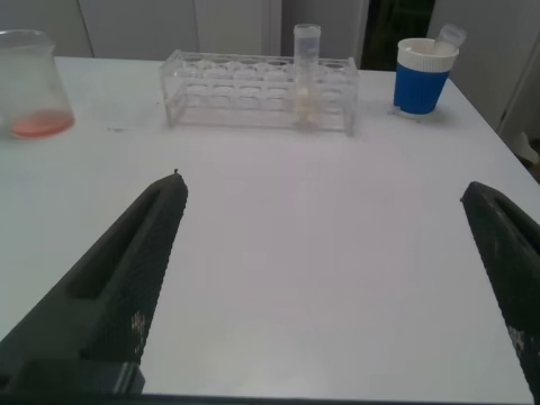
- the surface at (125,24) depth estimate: 1.329 m.
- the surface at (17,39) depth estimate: 0.437 m.
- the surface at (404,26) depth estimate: 2.489 m.
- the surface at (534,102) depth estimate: 1.525 m.
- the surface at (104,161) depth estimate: 0.416 m.
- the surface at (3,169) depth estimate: 0.405 m.
